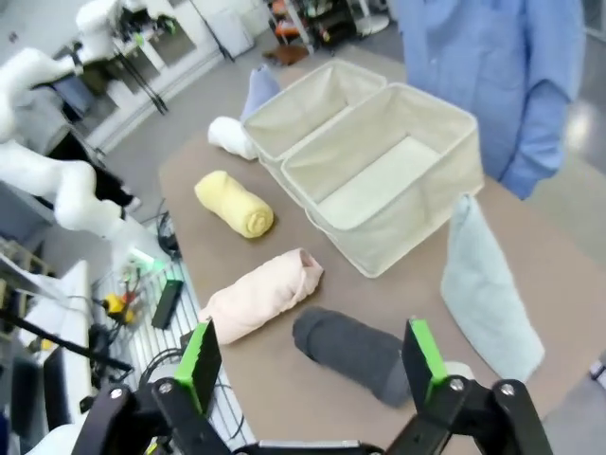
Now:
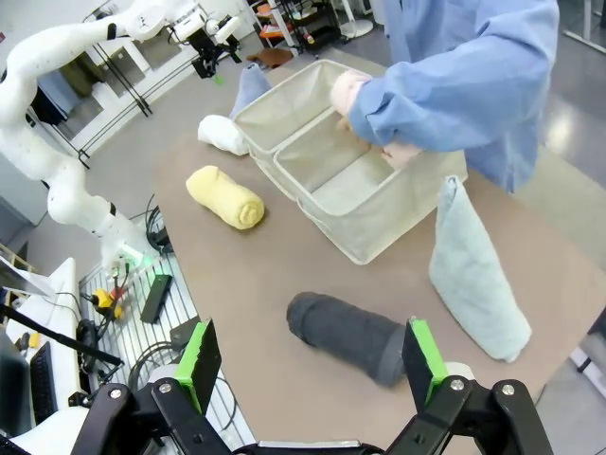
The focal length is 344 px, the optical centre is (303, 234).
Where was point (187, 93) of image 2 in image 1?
[203, 90]
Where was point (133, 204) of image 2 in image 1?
[147, 204]
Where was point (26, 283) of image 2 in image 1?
[37, 288]
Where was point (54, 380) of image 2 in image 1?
[66, 384]
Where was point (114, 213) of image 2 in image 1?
[124, 218]
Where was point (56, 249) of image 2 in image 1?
[70, 250]
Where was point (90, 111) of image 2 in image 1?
[106, 109]
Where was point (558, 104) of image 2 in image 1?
[576, 103]
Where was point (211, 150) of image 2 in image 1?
[222, 153]
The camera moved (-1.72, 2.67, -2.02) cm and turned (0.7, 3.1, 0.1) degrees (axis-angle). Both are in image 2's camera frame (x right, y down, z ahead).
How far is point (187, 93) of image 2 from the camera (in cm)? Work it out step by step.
In image 1: (203, 90)
Lens distortion: too large to triangulate
Depth by eye: about 355.1 cm
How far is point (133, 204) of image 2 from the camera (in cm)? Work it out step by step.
In image 1: (147, 204)
Lens distortion: too large to triangulate
Depth by eye: about 264.5 cm
